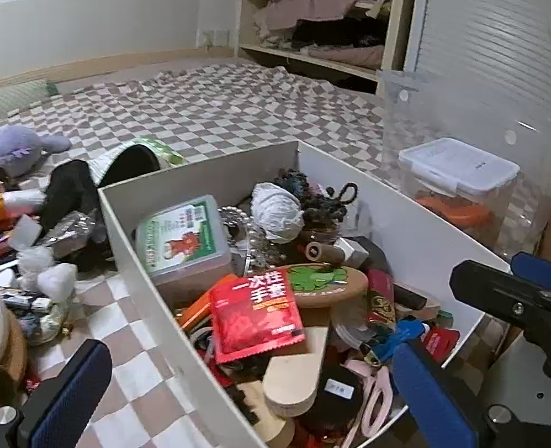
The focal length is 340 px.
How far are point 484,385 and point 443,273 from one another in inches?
4.98

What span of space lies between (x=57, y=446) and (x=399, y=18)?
3.837ft

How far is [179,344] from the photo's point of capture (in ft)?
0.602

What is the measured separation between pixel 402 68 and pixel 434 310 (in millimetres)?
961

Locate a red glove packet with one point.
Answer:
(255, 315)

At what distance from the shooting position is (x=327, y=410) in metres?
0.197

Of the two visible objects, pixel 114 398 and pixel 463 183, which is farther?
pixel 463 183

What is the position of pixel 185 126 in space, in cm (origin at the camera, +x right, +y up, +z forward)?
(-20.2, 22.5, 74.0)

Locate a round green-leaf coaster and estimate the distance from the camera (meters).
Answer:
(319, 279), 0.270 meters

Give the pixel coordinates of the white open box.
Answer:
[164, 287]

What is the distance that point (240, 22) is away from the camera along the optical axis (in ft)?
4.552

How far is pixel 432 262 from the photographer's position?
0.316m

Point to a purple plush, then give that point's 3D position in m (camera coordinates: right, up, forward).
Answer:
[15, 146], at (-0.453, 0.147, 0.461)

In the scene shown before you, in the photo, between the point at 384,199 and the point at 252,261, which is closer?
the point at 252,261

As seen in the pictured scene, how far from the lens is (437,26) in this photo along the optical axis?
0.829m

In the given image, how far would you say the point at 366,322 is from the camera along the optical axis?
0.239 m

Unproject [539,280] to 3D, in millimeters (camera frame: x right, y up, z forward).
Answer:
(179, -34, 176)

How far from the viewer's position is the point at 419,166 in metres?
0.371

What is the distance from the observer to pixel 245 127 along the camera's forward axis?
2.519 ft

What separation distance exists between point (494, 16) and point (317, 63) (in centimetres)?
70.2

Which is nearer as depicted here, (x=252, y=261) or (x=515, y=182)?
(x=252, y=261)
